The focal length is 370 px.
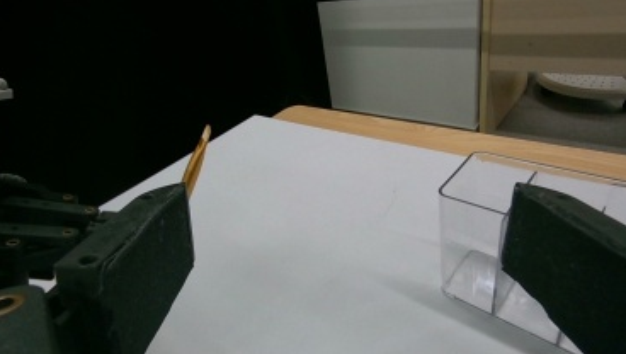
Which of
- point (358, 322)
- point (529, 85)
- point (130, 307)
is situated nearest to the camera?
point (130, 307)

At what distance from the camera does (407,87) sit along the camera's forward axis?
5.309 ft

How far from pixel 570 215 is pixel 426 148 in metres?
0.449

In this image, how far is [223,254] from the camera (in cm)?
38.7

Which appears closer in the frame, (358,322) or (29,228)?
(29,228)

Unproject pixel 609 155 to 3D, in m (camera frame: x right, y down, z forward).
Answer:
(0.344, -0.025, 0.425)

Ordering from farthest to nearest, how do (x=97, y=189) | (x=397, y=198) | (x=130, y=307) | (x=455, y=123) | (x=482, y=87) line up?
(x=455, y=123) > (x=482, y=87) > (x=97, y=189) > (x=397, y=198) > (x=130, y=307)

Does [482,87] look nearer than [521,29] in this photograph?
No

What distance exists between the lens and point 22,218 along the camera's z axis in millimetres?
200

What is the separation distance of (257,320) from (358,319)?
8.4cm

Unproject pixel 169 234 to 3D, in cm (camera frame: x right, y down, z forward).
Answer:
(-3.2, 1.3, 8.1)

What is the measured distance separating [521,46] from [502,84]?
0.948 ft

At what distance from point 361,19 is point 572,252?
1.663 metres

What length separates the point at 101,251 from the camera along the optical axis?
0.207 feet

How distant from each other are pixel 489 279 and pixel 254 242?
0.762 ft

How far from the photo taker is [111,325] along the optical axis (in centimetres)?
6.1

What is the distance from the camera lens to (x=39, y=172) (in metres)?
1.112

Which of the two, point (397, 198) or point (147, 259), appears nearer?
point (147, 259)

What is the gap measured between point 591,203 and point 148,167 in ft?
4.594

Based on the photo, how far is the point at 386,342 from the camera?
0.269 meters

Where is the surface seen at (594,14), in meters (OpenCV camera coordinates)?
(0.855, -0.494, 1.111)

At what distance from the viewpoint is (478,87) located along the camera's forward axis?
56.81 inches

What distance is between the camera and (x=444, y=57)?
144.7cm
